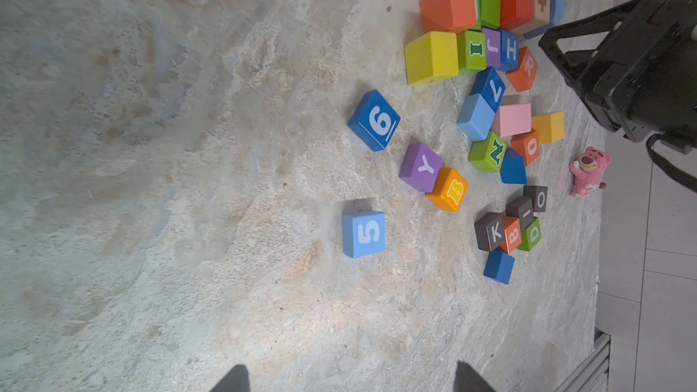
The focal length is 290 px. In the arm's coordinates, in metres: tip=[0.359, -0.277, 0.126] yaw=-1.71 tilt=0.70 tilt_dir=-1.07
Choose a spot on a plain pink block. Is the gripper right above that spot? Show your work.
Plain pink block: at (513, 118)
Spot straight below the gripper: (259, 281)
Error right in the image ≈ 0.258 m
Error up in the image ≈ 0.121 m
Image right, in the arm's axes = (cos(yaw), sin(yaw)) = (cos(-1.71), sin(-1.71)) = (-0.139, -0.990)
Image up, in the arm's axes = (-sin(yaw), cos(yaw)) = (0.990, -0.139)
Move = error right × image right + error up × image up = 0.258 × (-0.139, -0.990) + 0.121 × (0.990, -0.139) = (0.084, -0.272) m
Target = tip + move = (0.359, -0.277) + (0.084, -0.272) = (0.443, -0.549) m
Length of the move = √(0.084² + (-0.272)²) = 0.285 m
Lined up (within 0.02 m)? 0.285 ≥ 0.02, so no
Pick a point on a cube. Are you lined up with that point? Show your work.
Cube: at (364, 225)
Spot straight below the gripper: (259, 281)
Error right in the image ≈ 0.071 m
Error up in the image ≈ 0.030 m
Image right, in the arm's axes = (cos(yaw), sin(yaw)) = (cos(-1.71), sin(-1.71)) = (-0.139, -0.990)
Image up, in the arm's axes = (-sin(yaw), cos(yaw)) = (0.990, -0.139)
Move = error right × image right + error up × image up = 0.071 × (-0.139, -0.990) + 0.030 × (0.990, -0.139) = (0.020, -0.074) m
Target = tip + move = (0.359, -0.277) + (0.020, -0.074) = (0.379, -0.351) m
Length of the move = √(0.020² + (-0.074)²) = 0.077 m
Lined up (within 0.02 m)? 0.077 ≥ 0.02, so no
